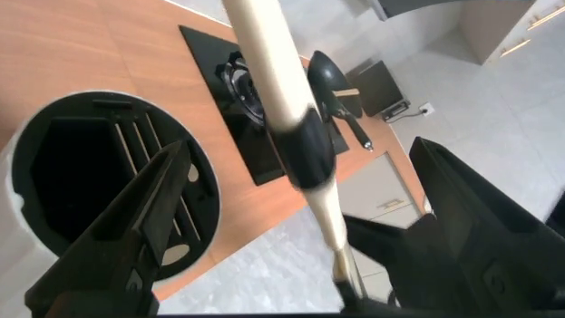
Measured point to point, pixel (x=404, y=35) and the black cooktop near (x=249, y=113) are 1.42 meters apart.
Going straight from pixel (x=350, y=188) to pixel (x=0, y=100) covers 1.96 meters.
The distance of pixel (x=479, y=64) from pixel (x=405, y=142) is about 0.69 meters.
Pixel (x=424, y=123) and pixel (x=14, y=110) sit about 2.27 meters from each other.
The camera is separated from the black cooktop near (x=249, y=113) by 0.80 meters.
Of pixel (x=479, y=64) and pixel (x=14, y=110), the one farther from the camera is pixel (x=479, y=64).
